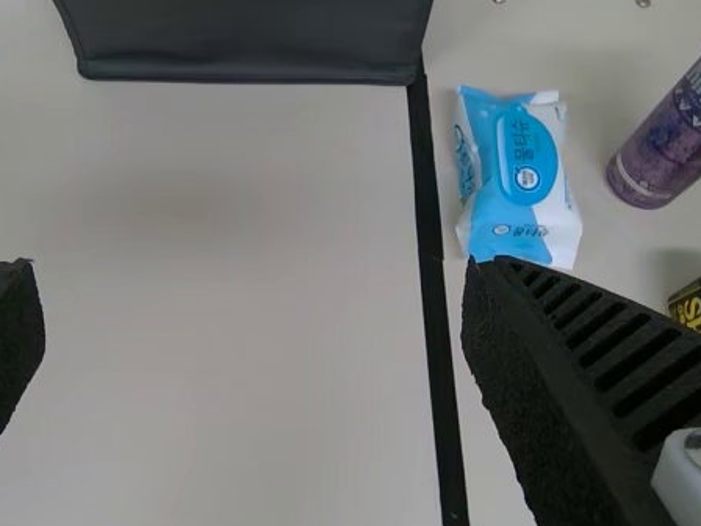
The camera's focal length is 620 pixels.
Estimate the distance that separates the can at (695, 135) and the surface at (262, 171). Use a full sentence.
The Euclidean distance from the can at (695, 135) to the surface at (262, 171) measures 31.1 centimetres.
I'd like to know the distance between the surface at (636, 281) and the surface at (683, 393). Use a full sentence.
The distance from the surface at (636, 281) to the surface at (683, 393) is 45.0 centimetres.
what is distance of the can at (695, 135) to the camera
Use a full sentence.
The can at (695, 135) appears at a camera distance of 42.7 centimetres.
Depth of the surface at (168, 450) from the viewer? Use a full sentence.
The surface at (168, 450) is at a depth of 40.7 centimetres.
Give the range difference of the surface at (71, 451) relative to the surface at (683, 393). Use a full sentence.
Subtracting the depth of the surface at (683, 393) from that of the surface at (71, 451) gives 32.1 centimetres.
